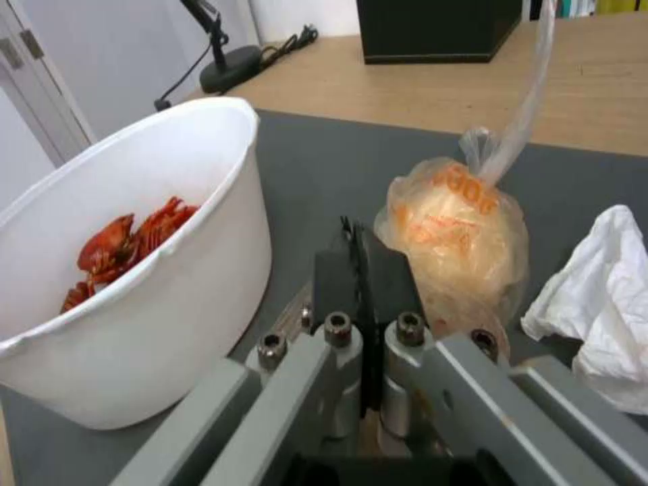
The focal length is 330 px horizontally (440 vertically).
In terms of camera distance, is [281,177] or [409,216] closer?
[409,216]

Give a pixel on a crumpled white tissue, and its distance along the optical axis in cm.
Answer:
(601, 304), 15.4 cm

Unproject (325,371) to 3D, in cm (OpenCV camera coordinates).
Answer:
(0.0, 2.4, 8.2)

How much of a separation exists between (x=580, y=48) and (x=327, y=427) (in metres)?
0.467

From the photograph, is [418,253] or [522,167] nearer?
[418,253]

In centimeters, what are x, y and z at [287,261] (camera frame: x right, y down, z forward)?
(-3.2, 1.3, 29.0)

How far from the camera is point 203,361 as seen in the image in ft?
0.740

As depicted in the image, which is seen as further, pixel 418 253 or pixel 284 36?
pixel 284 36

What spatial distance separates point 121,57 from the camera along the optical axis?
92.7cm

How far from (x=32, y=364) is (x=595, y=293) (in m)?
0.285

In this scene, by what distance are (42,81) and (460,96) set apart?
90.9cm

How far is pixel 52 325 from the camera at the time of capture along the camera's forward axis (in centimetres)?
15.3

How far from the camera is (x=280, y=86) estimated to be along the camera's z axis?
0.609 metres

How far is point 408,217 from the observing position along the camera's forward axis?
0.659 ft

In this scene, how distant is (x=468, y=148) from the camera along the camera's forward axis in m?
0.288

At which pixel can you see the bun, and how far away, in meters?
(460, 237), 0.186 meters

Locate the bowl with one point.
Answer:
[128,271]

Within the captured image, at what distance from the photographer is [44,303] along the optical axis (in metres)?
0.277

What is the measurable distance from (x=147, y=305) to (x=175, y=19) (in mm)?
1118

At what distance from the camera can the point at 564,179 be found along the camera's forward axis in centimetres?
25.5
